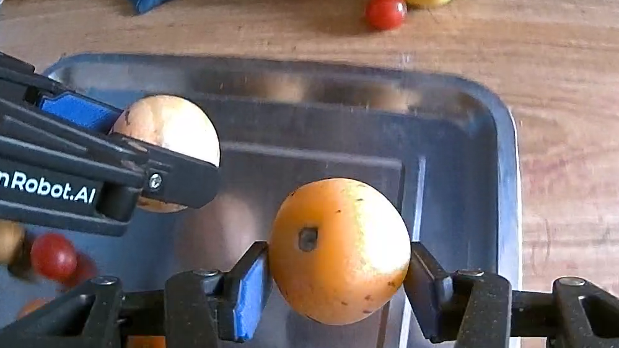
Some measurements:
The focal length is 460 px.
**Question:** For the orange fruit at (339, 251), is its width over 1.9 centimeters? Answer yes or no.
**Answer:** Yes.

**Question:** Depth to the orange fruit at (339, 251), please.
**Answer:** 115 millimeters.

